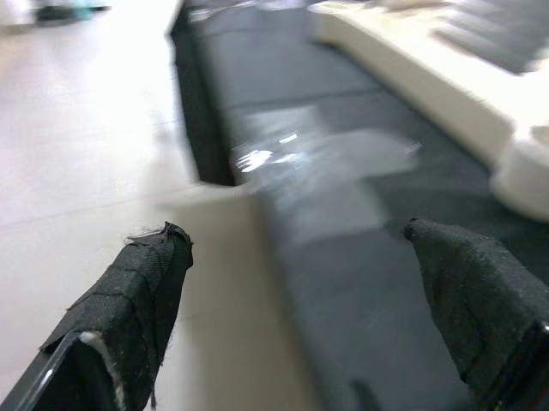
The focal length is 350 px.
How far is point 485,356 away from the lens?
6.9 centimetres

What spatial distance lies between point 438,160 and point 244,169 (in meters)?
0.161

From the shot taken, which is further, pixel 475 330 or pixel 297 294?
pixel 297 294

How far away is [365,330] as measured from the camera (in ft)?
0.559

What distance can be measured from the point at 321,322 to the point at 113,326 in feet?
0.433

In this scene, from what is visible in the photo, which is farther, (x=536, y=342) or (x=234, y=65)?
(x=234, y=65)

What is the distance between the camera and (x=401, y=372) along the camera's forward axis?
0.506ft

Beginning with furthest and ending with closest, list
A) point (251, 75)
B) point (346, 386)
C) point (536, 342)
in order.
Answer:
point (251, 75) → point (346, 386) → point (536, 342)

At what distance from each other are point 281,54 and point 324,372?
0.437 meters

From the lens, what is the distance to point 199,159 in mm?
894

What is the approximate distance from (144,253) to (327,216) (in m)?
0.167

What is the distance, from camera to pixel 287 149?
11.78 inches

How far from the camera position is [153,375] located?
0.077 metres

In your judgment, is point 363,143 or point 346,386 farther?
point 363,143

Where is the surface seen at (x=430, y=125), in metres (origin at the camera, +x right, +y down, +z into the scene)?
(0.145, -0.076, 0.328)

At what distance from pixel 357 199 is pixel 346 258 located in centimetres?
5.6

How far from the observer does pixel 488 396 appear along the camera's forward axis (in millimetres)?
67

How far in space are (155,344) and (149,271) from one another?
0.017 meters

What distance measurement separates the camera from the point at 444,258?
0.279ft

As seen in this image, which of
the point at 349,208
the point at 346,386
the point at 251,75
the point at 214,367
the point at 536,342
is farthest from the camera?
the point at 214,367

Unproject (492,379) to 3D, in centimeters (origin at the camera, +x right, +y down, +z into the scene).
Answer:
(4.2, 3.4, 6.6)

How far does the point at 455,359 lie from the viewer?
0.080 meters

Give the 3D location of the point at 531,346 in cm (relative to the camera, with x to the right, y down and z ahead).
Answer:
(4.5, 2.5, 6.1)
